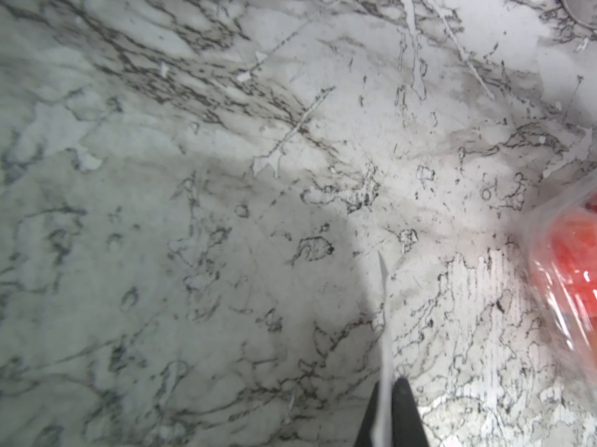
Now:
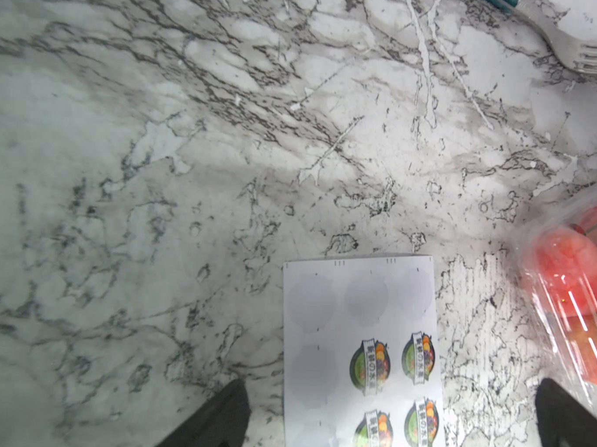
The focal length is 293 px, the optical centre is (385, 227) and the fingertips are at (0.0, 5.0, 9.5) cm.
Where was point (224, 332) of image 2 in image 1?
[162, 373]
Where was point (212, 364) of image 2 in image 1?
[148, 415]
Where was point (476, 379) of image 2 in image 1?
[483, 398]
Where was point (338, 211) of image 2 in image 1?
[306, 208]
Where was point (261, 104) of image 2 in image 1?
[197, 74]
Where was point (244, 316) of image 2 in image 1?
[189, 350]
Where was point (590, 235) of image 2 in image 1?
out of view
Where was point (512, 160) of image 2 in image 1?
[518, 135]
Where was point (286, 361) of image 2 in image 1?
[247, 400]
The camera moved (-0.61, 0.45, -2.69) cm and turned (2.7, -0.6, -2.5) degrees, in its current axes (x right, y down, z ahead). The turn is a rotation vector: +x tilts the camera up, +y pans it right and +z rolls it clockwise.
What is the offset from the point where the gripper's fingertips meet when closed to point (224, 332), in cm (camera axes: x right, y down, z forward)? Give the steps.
Same point in image 1: (162, 373)
Lens distortion: small
With the camera's turn undone = (162, 373) rotated by (-2.7, 0.6, 2.5) degrees = (155, 379)
Disparity in x = 155 - 224 = -69 px
Pixels from centre = 155 - 385 = -230 px
Depth = (focal length * move right - pixels from centre * move ahead) / disparity = (293 * (-0.61) - (-230) * (-2.69)) / (-69) = (-178.73 - 618.7) / (-69) = -797.43 / (-69) = 11.6 cm
Right of the camera: about -6.4 cm
Down from the camera: about 3.9 cm
From the fingertips = (right, down, depth) - fingertips = (-6.4, 3.9, 11.6) - (0.0, 5.0, 9.5) = (-6.4, -1.1, 2.1) cm
Is that point where the fingertips would close? no
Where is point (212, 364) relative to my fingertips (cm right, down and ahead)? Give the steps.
Same point in image 1: (148, 415)
Lens distortion: small
With the camera's turn undone = (148, 415) rotated by (-2.7, 0.6, 2.5) degrees = (137, 422)
Disparity in x = 137 - 212 = -75 px
Pixels from centre = 137 - 385 = -248 px
Depth = (focal length * move right - pixels from centre * move ahead) / disparity = (293 * (-0.61) - (-248) * (-2.69)) / (-75) = (-178.73 - 667.12) / (-75) = -845.85 / (-75) = 11.3 cm
Right of the camera: about -6.7 cm
Down from the camera: about 4.9 cm
From the fingertips = (right, down, depth) - fingertips = (-6.7, 4.9, 11.3) - (0.0, 5.0, 9.5) = (-6.7, -0.1, 1.8) cm
Is that point where the fingertips would close? no
